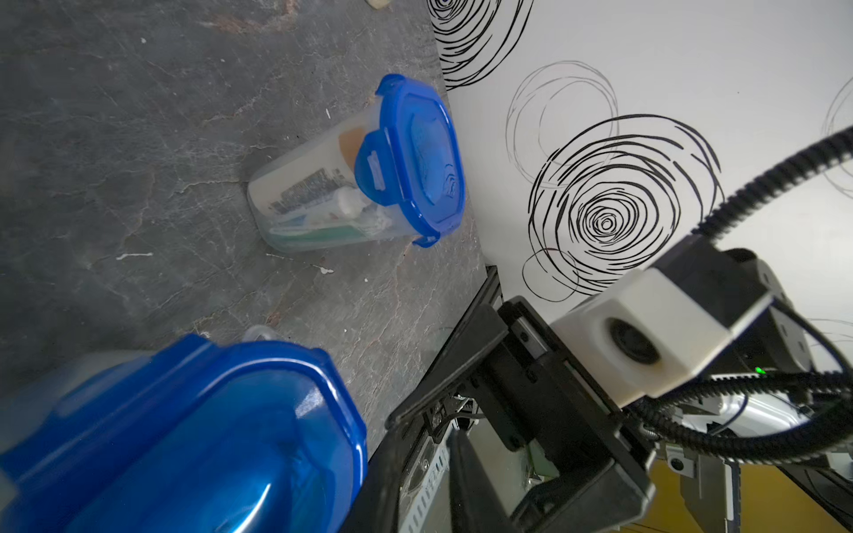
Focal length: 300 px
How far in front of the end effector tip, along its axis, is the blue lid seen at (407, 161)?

9.4 centimetres

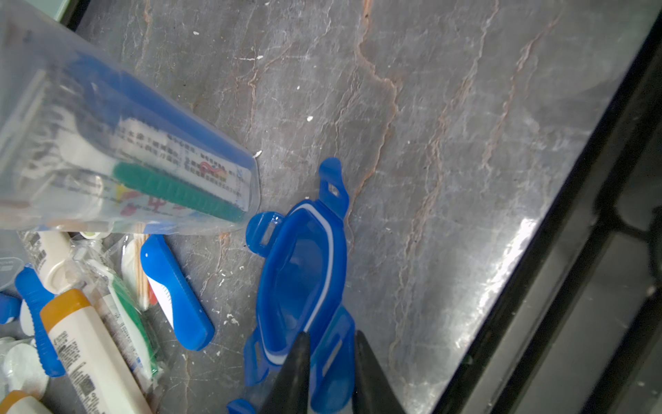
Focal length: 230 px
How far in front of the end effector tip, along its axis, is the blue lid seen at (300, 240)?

6.9 centimetres

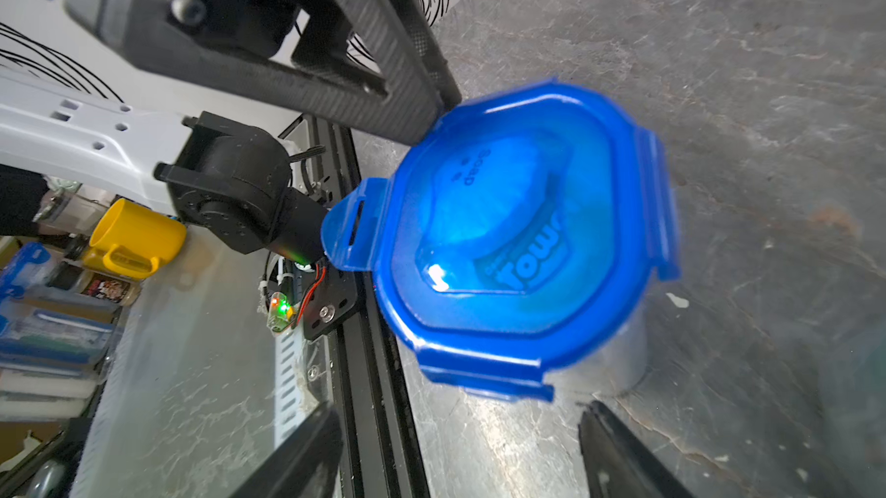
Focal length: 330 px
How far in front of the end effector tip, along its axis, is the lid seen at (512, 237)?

1.6 centimetres

